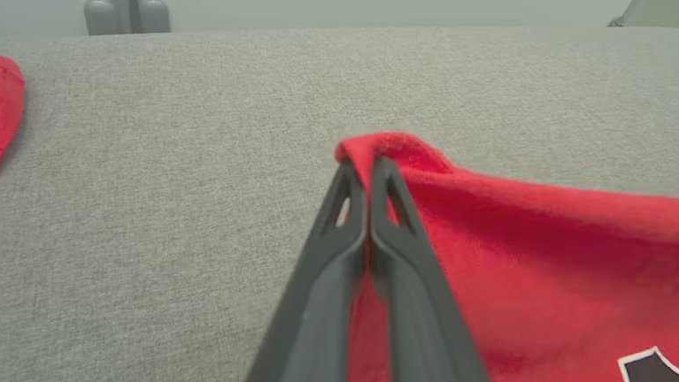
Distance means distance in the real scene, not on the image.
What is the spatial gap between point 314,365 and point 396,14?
0.726 metres

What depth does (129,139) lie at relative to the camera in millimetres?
243

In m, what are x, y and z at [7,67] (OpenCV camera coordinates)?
(-0.187, -0.069, 0.239)

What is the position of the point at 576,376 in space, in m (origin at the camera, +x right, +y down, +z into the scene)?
(0.102, 0.080, 0.189)

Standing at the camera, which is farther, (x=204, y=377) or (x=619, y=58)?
(x=619, y=58)

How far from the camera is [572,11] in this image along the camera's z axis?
808 millimetres

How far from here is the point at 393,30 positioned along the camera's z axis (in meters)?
0.399

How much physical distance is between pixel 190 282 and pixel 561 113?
0.287 metres

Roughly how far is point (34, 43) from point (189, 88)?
4.76 inches

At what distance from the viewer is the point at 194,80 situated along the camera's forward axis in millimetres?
291

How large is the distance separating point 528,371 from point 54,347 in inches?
7.39

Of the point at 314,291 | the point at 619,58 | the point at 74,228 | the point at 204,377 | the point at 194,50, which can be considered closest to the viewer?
the point at 314,291

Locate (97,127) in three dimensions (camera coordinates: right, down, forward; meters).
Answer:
(-0.136, -0.036, 0.245)

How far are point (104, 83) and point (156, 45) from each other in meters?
0.067

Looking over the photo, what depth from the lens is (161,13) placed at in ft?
1.943

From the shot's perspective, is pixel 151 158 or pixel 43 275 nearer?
pixel 43 275

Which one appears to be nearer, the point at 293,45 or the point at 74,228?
the point at 74,228

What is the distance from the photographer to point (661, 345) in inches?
8.18

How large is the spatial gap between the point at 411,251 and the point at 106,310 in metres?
0.155

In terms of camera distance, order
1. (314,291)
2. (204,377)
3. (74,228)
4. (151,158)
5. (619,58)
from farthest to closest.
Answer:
(619,58) > (151,158) > (74,228) > (204,377) > (314,291)

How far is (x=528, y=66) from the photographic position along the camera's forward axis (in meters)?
0.377

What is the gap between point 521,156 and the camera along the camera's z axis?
28.0 centimetres

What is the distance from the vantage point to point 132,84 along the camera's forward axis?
27.8cm
